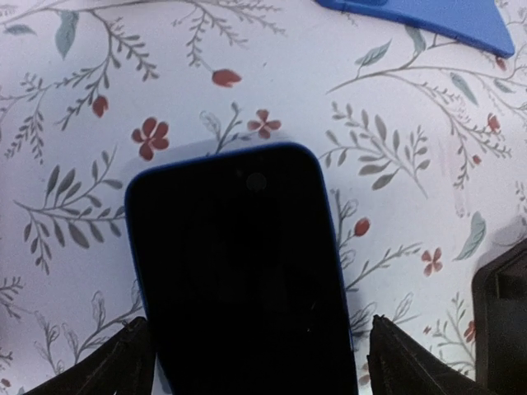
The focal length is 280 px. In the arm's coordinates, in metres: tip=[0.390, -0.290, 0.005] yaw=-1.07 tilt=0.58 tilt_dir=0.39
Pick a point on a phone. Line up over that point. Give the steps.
Phone: pixel (231, 230)
Where the gripper would land: (261, 335)
Error right in the picture ≈ -0.010 m
Error up in the picture ≈ 0.040 m
Picture right, in the arm's axes = (cos(yaw), sin(yaw)) = (cos(-1.07), sin(-1.07)) = (0.480, -0.877)
Picture up, in the arm's axes = (-sin(yaw), cos(yaw)) = (0.877, 0.480)
Move = error right × picture right + error up × picture up = -0.010 × (0.480, -0.877) + 0.040 × (0.877, 0.480) = (0.030, 0.028) m
New position = tip + move = (0.390, -0.290) + (0.030, 0.028) = (0.420, -0.262) m
Distance to move = √(0.030² + 0.028²) = 0.041 m
Lined up before the move (within 0.02 m)? 0.041 ≥ 0.02, so no
